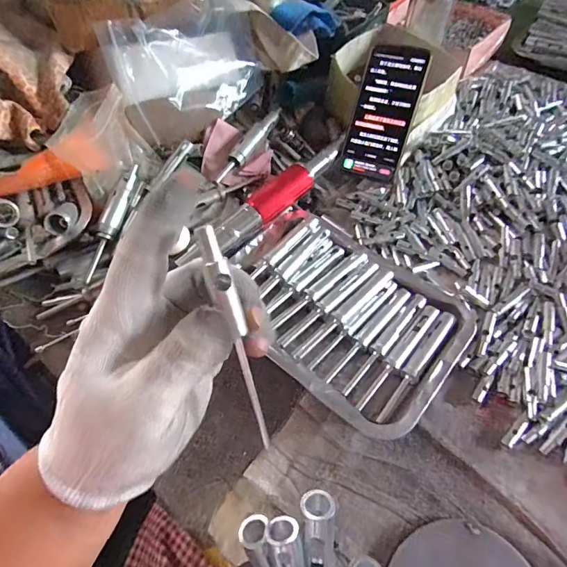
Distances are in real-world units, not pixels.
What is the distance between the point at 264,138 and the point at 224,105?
0.067m

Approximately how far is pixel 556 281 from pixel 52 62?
61.8 centimetres

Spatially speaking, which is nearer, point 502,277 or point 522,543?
point 522,543

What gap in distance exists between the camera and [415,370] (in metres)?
0.400

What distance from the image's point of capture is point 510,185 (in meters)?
0.493

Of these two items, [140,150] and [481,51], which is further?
[481,51]

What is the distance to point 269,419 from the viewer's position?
40.0cm

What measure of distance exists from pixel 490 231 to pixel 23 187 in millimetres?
554

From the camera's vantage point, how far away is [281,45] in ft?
1.740

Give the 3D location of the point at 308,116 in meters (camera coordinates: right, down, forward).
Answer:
(0.037, -0.252, 0.605)

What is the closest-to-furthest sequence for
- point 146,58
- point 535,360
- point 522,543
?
1. point 522,543
2. point 535,360
3. point 146,58

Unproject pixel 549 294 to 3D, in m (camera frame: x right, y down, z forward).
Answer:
(0.292, 0.012, 0.440)

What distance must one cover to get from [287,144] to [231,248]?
0.188m

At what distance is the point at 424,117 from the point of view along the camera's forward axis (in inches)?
21.40

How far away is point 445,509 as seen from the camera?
0.358 m

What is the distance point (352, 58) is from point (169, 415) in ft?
2.028

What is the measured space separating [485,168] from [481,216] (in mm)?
64

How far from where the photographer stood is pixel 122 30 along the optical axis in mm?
434

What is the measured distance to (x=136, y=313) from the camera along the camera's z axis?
0.179 meters

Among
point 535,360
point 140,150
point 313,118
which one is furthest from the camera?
point 313,118

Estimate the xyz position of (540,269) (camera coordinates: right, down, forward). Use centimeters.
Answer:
(29.8, -1.7, 46.6)

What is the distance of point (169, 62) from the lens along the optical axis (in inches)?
18.75
